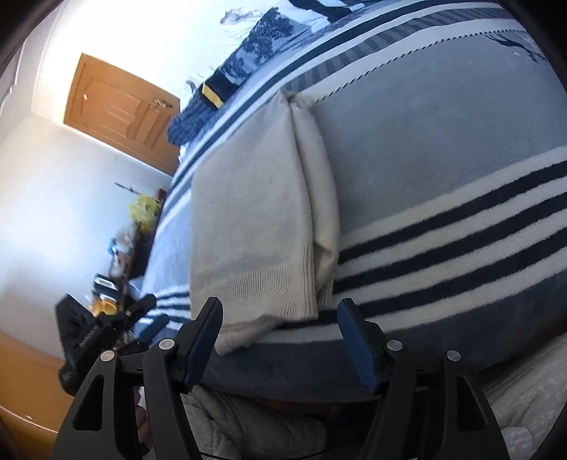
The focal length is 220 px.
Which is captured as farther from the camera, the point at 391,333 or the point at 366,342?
the point at 391,333

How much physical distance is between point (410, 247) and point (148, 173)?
2.90 metres

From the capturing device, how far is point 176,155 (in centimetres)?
225.3

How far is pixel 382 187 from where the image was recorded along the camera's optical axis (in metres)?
0.17

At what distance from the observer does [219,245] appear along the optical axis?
0.856 feet

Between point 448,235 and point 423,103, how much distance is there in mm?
148

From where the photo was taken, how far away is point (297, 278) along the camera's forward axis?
0.554ft

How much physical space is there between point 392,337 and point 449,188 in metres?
0.12

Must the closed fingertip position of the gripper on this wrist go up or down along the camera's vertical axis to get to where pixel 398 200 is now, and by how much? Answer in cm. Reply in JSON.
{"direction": "up", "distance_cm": 7.2}

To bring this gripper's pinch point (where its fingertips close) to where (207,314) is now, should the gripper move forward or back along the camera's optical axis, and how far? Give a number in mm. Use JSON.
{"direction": "back", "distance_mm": 33}

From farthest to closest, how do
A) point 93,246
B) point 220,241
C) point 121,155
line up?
point 121,155 → point 93,246 → point 220,241

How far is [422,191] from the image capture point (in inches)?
5.48

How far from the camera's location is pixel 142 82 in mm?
1343

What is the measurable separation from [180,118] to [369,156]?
113.6cm

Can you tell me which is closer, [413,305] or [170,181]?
[413,305]

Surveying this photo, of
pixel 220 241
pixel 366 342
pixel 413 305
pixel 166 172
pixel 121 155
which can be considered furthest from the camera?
pixel 166 172

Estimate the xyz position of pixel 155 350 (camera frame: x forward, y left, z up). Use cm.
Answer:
(6.7, 4.7, -4.0)

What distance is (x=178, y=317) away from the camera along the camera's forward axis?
1.169 ft

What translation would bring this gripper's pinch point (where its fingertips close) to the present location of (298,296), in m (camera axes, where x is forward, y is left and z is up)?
(0.033, -0.014, -0.003)

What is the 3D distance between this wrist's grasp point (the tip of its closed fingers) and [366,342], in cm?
6.4

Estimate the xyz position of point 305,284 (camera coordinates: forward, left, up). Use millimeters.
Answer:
(162, -19, -30)

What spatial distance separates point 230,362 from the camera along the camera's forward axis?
238 mm

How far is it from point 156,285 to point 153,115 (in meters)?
2.12

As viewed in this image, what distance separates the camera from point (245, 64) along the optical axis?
27.93 inches

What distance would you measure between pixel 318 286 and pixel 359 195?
0.09 metres

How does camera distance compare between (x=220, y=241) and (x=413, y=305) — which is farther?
(x=220, y=241)

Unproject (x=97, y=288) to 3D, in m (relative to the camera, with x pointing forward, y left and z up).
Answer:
(1.119, 1.268, -0.305)
